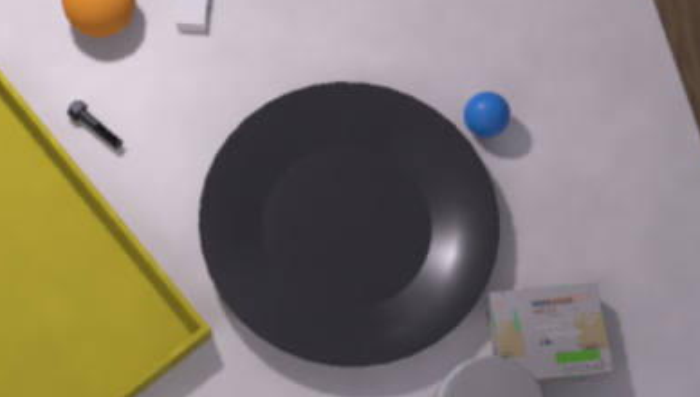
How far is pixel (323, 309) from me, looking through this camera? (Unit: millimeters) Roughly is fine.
900 millimetres.
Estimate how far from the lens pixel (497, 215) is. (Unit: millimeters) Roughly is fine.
918 millimetres.
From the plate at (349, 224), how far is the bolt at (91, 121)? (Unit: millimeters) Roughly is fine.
237 millimetres.
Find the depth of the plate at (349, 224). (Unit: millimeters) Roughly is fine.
927 millimetres.
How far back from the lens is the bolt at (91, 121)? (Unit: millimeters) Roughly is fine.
933 millimetres.
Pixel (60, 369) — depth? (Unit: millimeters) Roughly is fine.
870 millimetres.
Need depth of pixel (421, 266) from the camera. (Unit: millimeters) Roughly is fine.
919 millimetres.
